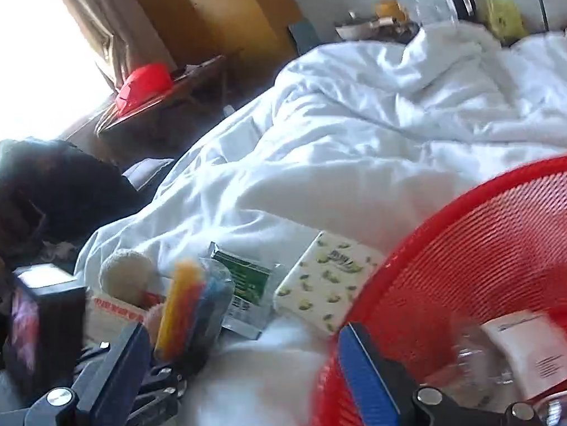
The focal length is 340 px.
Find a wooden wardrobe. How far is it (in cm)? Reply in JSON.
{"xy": [244, 8], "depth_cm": 182.2}
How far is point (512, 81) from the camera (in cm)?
47.6
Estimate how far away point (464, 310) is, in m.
0.254
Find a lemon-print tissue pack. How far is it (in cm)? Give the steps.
Pixel: (321, 287)
Opposite edges: (297, 261), (355, 298)
Size in the image = √((355 − 297)² + (298 − 261)²) = 69 px
True size ≈ 5.4 cm
Depth = focal length × true size / size in the image = 340 × 5.4 / 69 = 26.6 cm
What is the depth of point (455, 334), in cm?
23.7
